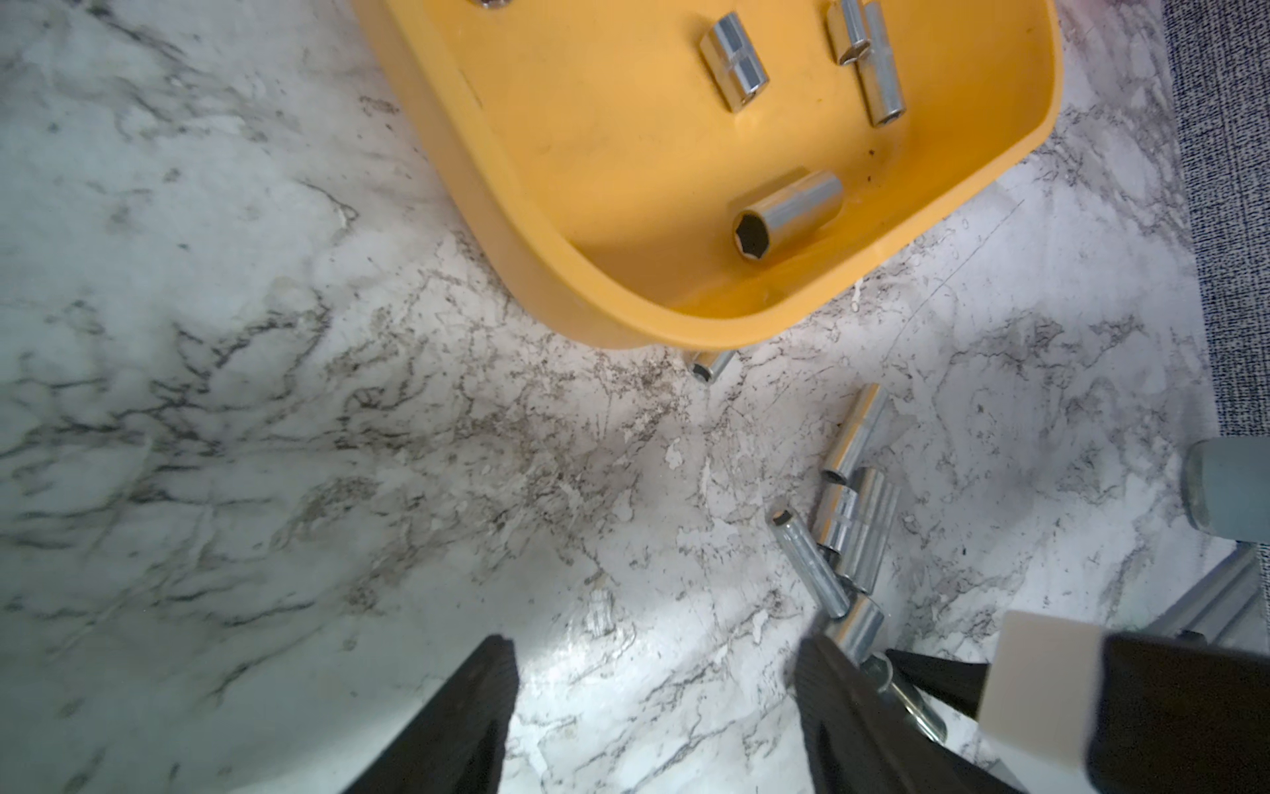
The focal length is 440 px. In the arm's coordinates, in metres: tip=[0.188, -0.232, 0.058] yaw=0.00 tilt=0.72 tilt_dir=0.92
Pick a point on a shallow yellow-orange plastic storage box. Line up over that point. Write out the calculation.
Shallow yellow-orange plastic storage box: pixel (549, 227)
Spot straight below the gripper: (574, 590)
Gap right in the picture ≈ -0.027 m
Gap up in the picture ≈ 0.076 m
Picture right, in the arm's axes = (cos(yaw), sin(yaw)) = (cos(0.00), sin(0.00)) = (1.000, 0.000)
Picture up, in the arm's axes = (-sin(yaw), cos(yaw)) = (0.000, 1.000)
Move = gap right · picture right + gap up · picture up = -0.027 · (1.000, 0.000) + 0.076 · (0.000, 1.000) = (-0.027, 0.076) m
Goal = tip + move = (0.188, -0.232) + (-0.027, 0.076) = (0.161, -0.156) m
Length of the move = √((-0.027)² + 0.076²) = 0.081 m
Already lined up (within 0.02 m)? 0.081 ≥ 0.02, so no
